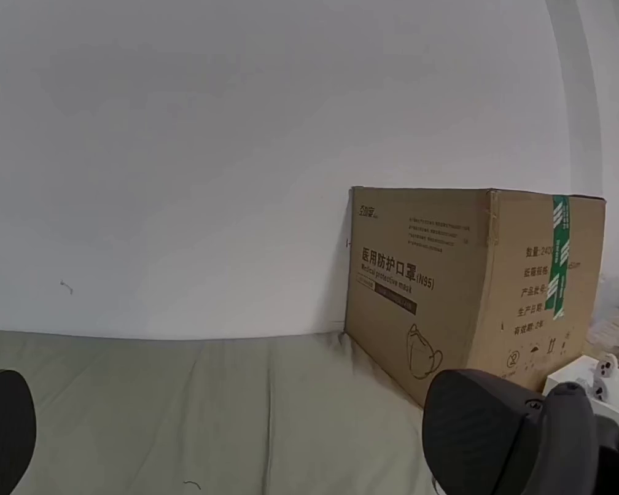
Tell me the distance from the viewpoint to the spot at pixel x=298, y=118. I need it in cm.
105.6 cm
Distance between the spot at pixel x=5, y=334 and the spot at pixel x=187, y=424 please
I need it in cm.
74.7 cm
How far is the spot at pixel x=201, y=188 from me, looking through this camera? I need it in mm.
992 mm
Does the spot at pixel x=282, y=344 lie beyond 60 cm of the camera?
yes
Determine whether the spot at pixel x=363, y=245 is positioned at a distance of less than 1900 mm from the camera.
yes
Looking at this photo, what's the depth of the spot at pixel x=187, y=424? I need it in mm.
625 mm
